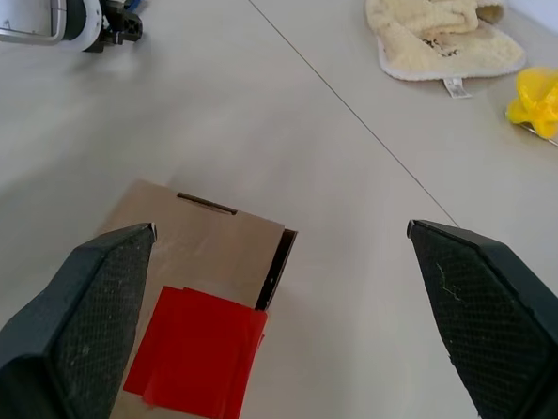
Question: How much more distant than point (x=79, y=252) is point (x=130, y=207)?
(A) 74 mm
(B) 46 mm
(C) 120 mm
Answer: (C) 120 mm

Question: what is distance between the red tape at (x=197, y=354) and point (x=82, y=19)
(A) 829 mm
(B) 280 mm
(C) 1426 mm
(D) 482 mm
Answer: (B) 280 mm

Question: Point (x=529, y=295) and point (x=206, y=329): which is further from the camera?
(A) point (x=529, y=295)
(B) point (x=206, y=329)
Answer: (B) point (x=206, y=329)

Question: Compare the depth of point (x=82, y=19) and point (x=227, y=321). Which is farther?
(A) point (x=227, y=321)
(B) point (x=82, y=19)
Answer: (B) point (x=82, y=19)

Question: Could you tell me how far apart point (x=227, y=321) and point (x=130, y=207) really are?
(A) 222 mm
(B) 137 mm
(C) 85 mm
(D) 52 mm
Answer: (C) 85 mm

